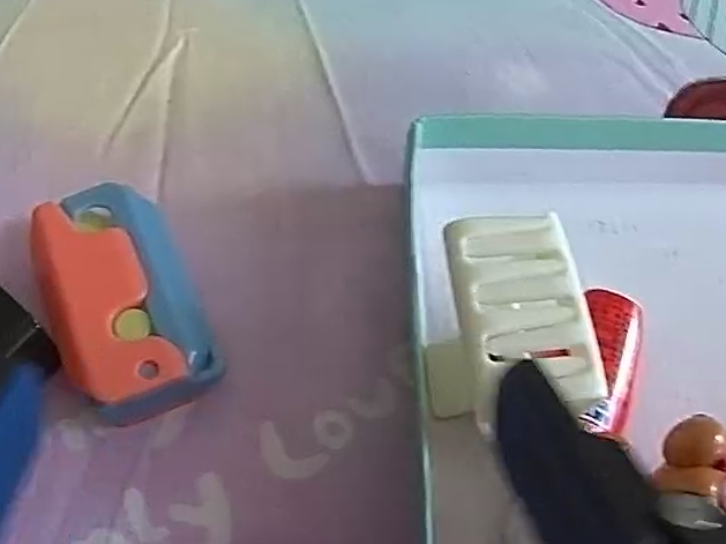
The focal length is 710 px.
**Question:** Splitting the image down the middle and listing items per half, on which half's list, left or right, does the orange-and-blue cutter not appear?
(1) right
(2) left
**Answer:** 1

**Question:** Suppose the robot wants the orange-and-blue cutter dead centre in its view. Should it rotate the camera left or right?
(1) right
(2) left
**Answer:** 2

